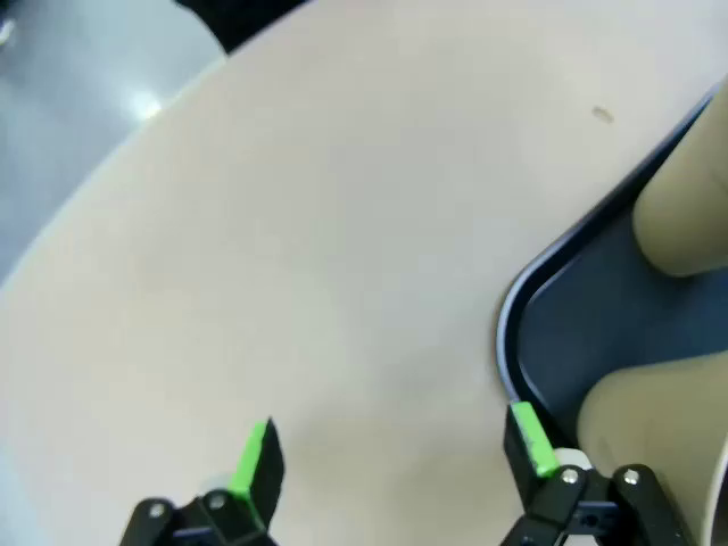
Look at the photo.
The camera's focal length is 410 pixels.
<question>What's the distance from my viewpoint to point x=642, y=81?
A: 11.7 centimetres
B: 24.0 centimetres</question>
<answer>B</answer>
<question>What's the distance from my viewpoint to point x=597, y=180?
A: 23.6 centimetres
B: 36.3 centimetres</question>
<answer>A</answer>
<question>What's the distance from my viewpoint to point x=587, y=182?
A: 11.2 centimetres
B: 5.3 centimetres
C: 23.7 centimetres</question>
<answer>C</answer>
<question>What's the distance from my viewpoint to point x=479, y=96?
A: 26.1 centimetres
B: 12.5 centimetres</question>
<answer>A</answer>
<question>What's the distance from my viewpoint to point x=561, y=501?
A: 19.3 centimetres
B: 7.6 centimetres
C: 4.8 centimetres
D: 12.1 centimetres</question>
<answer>B</answer>
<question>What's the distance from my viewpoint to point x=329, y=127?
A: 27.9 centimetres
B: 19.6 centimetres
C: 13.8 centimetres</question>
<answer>A</answer>
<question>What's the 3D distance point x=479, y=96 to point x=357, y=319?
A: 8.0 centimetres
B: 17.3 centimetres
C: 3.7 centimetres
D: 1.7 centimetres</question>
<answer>B</answer>
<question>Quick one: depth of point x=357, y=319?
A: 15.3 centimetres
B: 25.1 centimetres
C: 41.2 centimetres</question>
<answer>B</answer>
